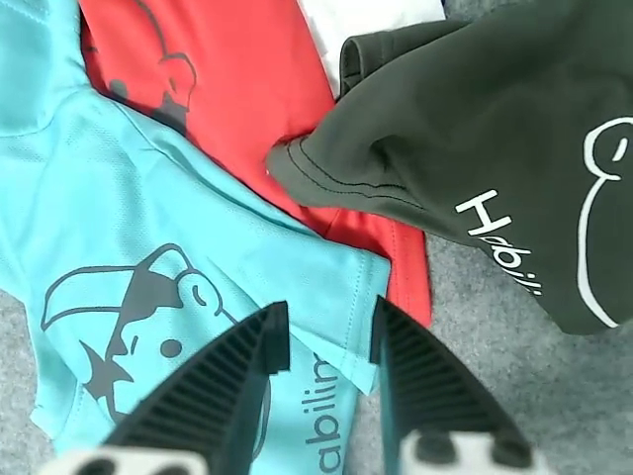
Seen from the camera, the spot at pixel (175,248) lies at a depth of 22.3 centimetres.
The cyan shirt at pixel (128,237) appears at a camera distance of 22.0 centimetres.
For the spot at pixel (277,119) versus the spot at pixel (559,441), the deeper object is the spot at pixel (559,441).
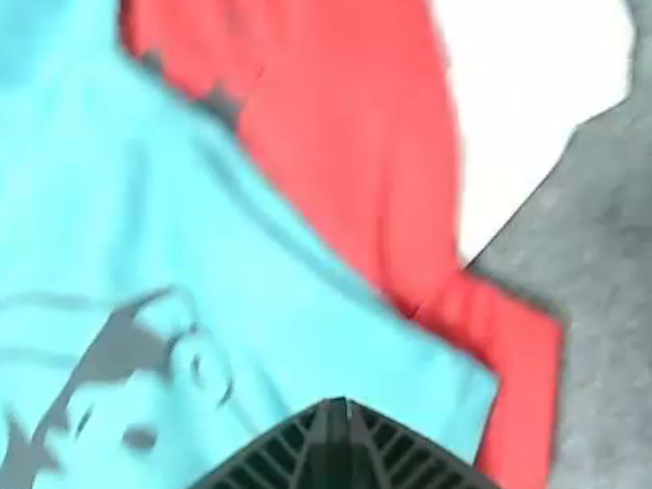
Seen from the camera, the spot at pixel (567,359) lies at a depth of 24.8 centimetres.
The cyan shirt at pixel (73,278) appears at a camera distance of 24.2 centimetres.
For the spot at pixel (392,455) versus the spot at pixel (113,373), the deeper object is the spot at pixel (113,373).
